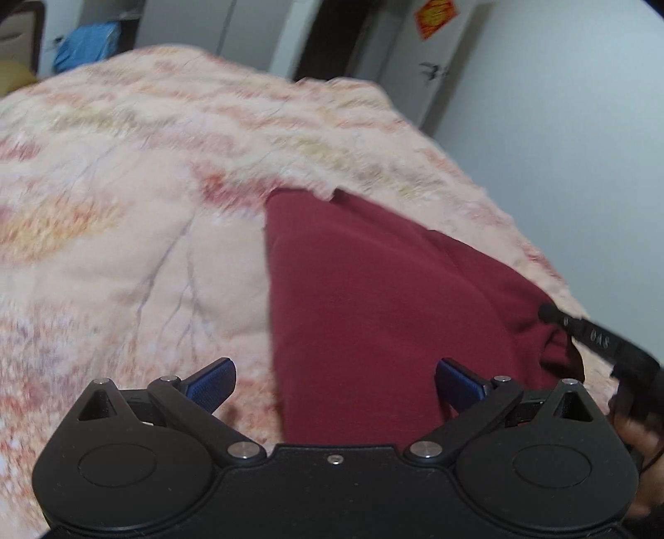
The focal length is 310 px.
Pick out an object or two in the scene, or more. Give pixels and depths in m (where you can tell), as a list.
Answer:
- maroon garment (373, 290)
- floral quilt (125, 248): 0.220 m

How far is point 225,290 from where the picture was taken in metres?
0.231

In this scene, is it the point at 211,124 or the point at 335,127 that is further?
the point at 335,127

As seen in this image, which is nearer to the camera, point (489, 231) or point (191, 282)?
point (191, 282)

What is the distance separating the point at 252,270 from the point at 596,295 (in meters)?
1.507

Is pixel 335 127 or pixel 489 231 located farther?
pixel 335 127

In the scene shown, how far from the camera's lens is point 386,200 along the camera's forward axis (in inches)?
17.60

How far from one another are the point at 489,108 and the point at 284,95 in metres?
1.619

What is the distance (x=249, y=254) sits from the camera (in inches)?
10.65

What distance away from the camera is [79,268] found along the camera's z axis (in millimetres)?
182

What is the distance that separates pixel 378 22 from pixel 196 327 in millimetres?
4298

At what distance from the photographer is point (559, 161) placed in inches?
48.93

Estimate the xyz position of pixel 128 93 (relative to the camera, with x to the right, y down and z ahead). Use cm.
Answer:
(-53.6, -50.0, 55.1)

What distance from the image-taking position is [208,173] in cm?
35.7

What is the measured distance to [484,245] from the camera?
0.449 m

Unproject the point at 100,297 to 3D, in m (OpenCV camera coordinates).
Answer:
(-0.168, 0.008, 0.176)

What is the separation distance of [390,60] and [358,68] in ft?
4.365

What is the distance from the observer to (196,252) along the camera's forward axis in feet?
0.834
